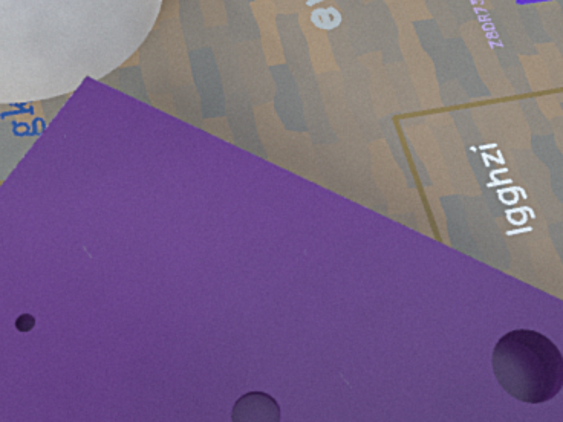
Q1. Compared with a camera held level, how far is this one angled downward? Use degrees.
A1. 63°.

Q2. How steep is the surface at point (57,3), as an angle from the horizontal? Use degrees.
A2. 87°.

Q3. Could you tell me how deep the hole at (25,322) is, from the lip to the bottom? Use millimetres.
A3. 5 millimeters.

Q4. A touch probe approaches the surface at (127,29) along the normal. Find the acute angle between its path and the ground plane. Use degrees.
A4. 7°.

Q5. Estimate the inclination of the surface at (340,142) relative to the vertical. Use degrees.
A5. 90°.

